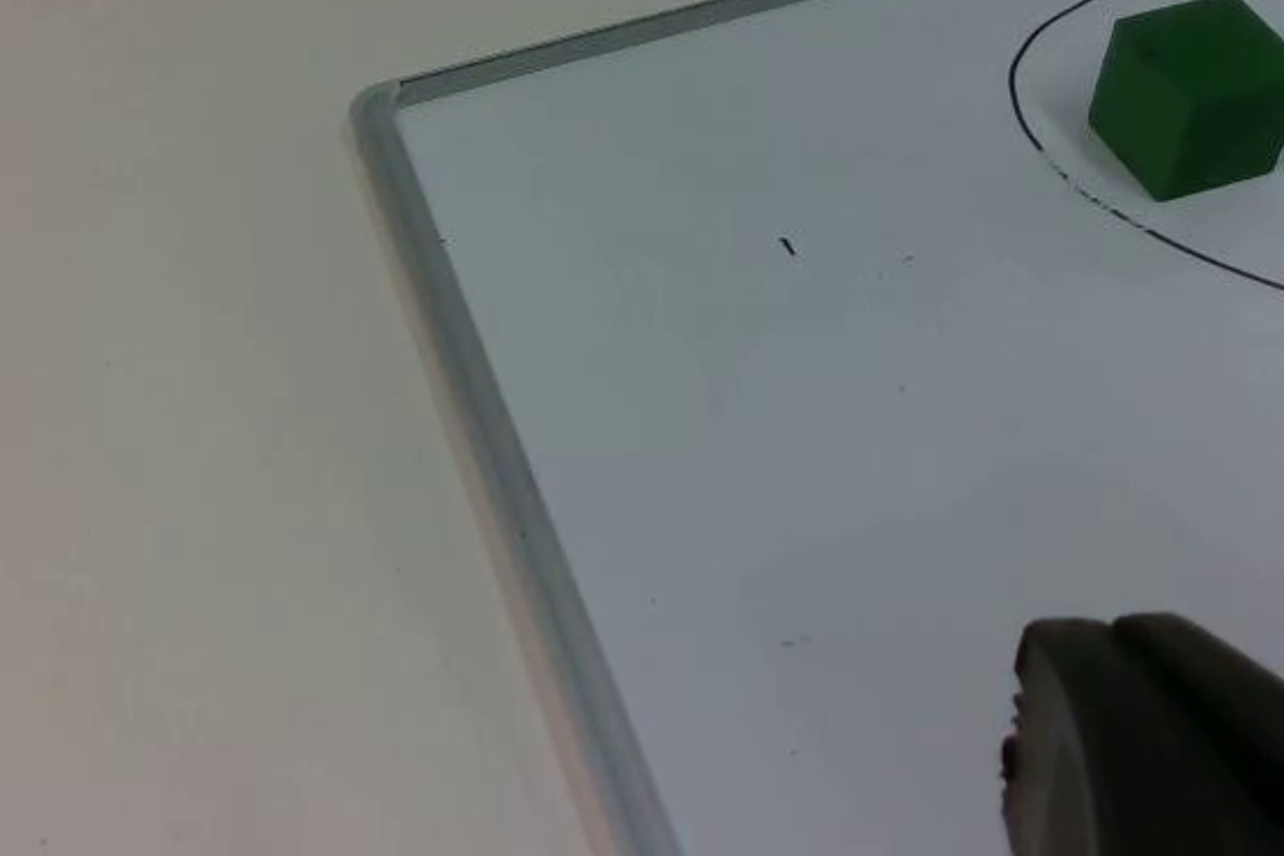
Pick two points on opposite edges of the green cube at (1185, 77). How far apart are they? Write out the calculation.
Physical size ≈ 6.8 cm
Edges: (1167, 7), (1213, 187)
Size in pixels = √((1213 - 1167)² + (187 - 7)²) = 186 px
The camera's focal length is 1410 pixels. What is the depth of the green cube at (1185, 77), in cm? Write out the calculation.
Depth = focal length · physical size / size in pixels = 1410 · 6.8 / 186 = 51.5 cm
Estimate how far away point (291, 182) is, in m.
0.565
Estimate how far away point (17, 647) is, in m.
0.430
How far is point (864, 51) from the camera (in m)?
0.595
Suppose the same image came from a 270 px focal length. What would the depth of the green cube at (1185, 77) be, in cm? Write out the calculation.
Depth = focal length · physical size / size in pixels = 270 · 6.8 / 186 = 9.9 cm
